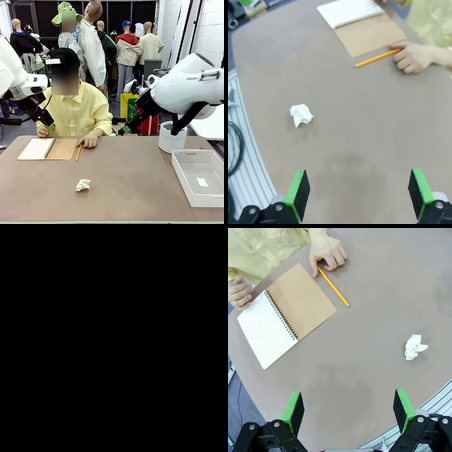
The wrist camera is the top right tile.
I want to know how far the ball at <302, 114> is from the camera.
40.7 cm

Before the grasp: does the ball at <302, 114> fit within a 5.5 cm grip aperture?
yes

